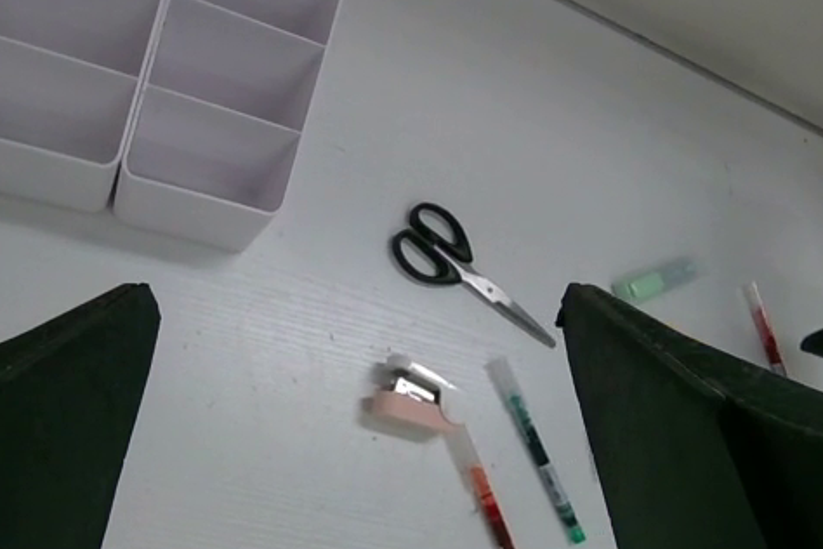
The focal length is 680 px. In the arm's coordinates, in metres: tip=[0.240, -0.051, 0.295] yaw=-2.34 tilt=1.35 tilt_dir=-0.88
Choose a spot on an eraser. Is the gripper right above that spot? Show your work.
Eraser: pixel (407, 403)
Going straight down, the gripper lands at: (166, 448)
Error right in the picture ~ 0.147 m
Error up in the picture ~ 0.032 m
Picture right, in the arm's axes = (cos(yaw), sin(yaw)) = (cos(-2.34), sin(-2.34)) = (-0.696, -0.718)
Picture up, in the arm's axes = (-sin(yaw), cos(yaw)) = (0.718, -0.696)
Move = error right * picture right + error up * picture up = 0.147 * (-0.696, -0.718) + 0.032 * (0.718, -0.696) = (-0.079, -0.128) m
New position = tip + move = (0.240, -0.051) + (-0.079, -0.128) = (0.161, -0.179) m
Length of the move = sqrt((-0.079)**2 + (-0.128)**2) = 0.150 m
Lined up (within 0.02 m)? 0.150 >= 0.02, so no
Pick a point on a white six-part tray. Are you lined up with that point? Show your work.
White six-part tray: pixel (197, 202)
Going straight down, the gripper lands at: (166, 448)
Error right in the picture ~ -0.007 m (measured parallel to the ground, though from here the point appears right of the landing spot)
Error up in the picture ~ 0.130 m
Picture right, in the arm's axes = (cos(yaw), sin(yaw)) = (cos(-2.34), sin(-2.34)) = (-0.696, -0.718)
Picture up, in the arm's axes = (-sin(yaw), cos(yaw)) = (0.718, -0.696)
Move = error right * picture right + error up * picture up = -0.007 * (-0.696, -0.718) + 0.130 * (0.718, -0.696) = (0.098, -0.085) m
New position = tip + move = (0.240, -0.051) + (0.098, -0.085) = (0.338, -0.136) m
Length of the move = sqrt(0.098**2 + (-0.085)**2) = 0.130 m
Lined up (within 0.02 m)? 0.130 >= 0.02, so no
